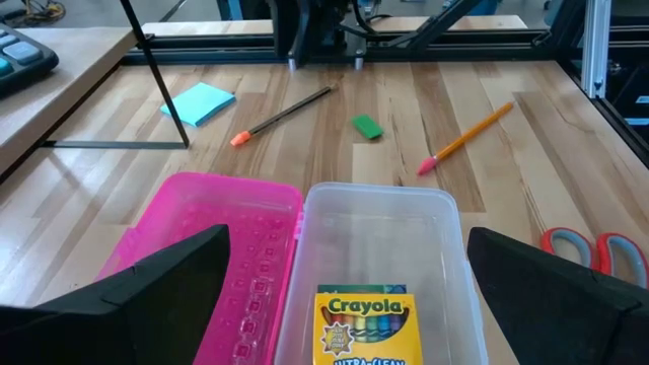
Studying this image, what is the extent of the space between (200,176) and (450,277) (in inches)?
9.61

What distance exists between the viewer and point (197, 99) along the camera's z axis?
0.47 meters

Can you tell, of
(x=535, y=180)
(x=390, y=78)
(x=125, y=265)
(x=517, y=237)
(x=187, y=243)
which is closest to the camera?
(x=187, y=243)

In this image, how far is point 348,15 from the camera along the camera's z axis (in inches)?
20.23

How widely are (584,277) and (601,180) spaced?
1.130ft

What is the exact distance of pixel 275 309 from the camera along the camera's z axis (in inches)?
10.19

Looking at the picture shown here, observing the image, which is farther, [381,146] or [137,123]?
[137,123]

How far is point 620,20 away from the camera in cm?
51.6

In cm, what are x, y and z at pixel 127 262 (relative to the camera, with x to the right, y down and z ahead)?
(-16.0, 6.1, 26.1)

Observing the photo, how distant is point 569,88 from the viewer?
44.4 cm

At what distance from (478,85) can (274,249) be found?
1.212ft

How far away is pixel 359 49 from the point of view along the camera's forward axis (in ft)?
1.66

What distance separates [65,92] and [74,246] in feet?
0.52

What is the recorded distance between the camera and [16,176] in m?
0.38

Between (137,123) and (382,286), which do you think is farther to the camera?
(137,123)

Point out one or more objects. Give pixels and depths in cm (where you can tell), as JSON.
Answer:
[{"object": "clear box", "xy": [375, 228]}, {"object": "crayon box", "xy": [366, 324], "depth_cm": 21.6}]

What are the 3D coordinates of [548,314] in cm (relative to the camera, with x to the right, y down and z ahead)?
(5.1, 3.0, 7.5)

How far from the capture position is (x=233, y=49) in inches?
21.64
